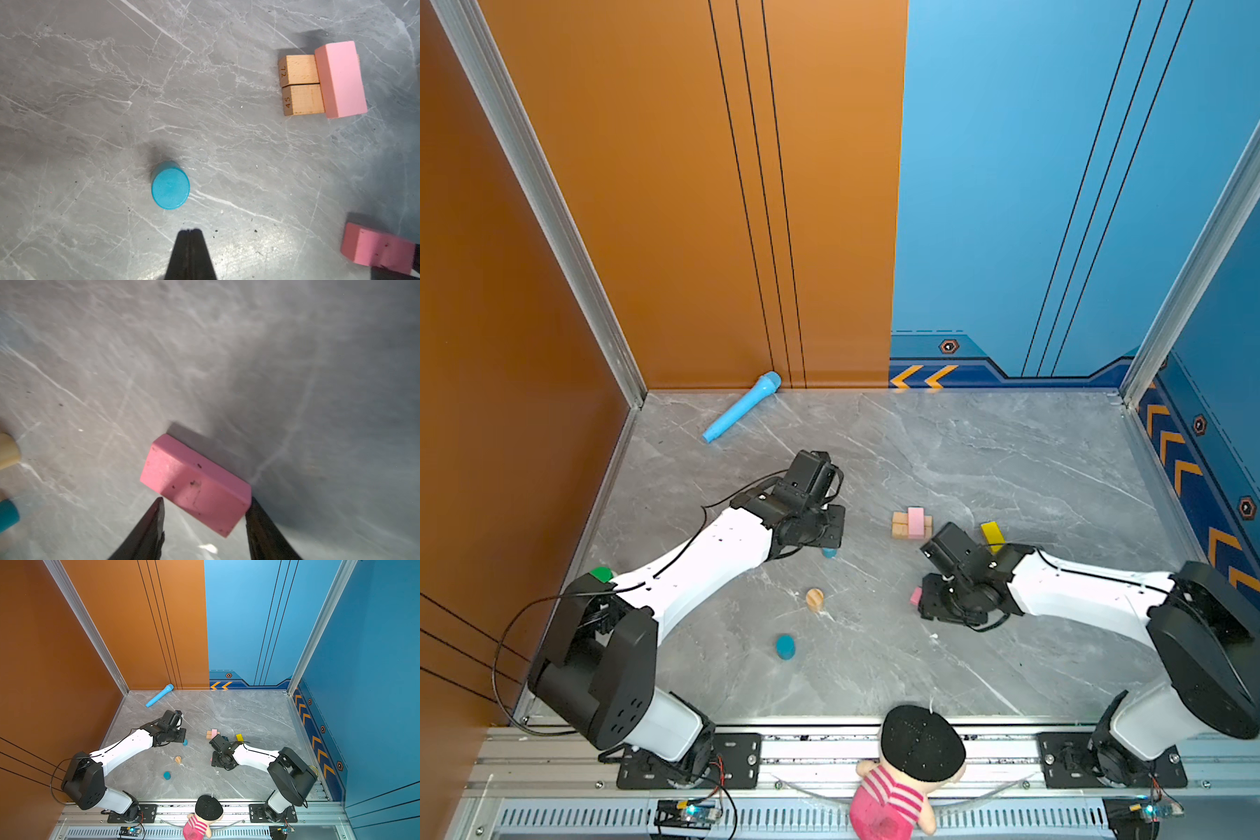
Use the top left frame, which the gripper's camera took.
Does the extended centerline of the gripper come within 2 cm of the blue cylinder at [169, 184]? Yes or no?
no
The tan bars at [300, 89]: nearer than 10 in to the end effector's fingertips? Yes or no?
yes
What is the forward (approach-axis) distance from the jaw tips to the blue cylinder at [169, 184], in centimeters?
To be level with the blue cylinder at [169, 184], the gripper must still advance 6.5 cm.
